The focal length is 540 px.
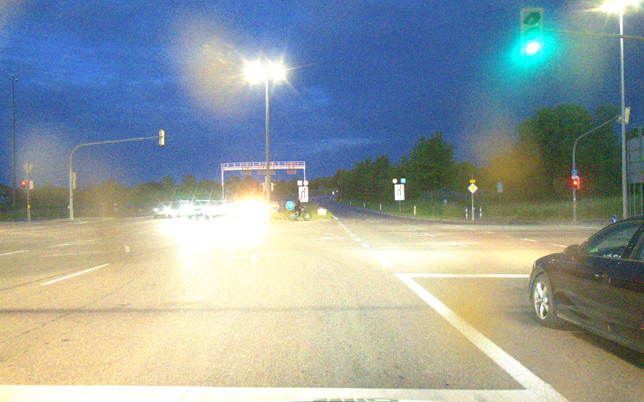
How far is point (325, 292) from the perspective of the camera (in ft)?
30.8

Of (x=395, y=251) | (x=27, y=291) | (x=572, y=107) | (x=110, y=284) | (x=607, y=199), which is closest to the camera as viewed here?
(x=27, y=291)

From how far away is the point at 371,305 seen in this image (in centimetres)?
823

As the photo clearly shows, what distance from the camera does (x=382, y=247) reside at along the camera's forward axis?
62.6 feet

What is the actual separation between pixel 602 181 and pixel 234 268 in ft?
160

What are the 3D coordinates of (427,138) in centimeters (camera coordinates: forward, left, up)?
(6982, -1290, 725)

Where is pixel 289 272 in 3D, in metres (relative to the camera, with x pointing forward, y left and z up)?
(12.23, 0.85, -1.62)

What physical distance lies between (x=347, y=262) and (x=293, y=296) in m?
5.44

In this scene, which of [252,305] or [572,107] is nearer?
[252,305]

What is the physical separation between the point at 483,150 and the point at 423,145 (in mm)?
26001

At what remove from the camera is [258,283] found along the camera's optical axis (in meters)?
10.4

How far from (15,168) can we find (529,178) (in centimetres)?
4980

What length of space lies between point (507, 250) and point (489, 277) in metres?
7.41

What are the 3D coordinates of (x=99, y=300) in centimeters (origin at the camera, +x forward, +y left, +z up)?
(854, 359, -155)

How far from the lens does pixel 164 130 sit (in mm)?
42136

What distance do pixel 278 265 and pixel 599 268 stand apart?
29.2 ft

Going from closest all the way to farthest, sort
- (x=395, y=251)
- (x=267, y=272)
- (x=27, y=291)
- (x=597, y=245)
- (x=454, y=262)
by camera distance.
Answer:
(x=597, y=245) < (x=27, y=291) < (x=267, y=272) < (x=454, y=262) < (x=395, y=251)

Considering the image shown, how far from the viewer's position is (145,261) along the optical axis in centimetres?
1427

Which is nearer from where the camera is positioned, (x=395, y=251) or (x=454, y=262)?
(x=454, y=262)

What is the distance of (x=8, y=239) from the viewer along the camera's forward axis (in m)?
22.9

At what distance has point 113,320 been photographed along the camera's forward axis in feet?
23.5

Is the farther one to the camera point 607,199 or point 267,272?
point 607,199

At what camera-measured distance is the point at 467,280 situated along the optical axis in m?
11.1
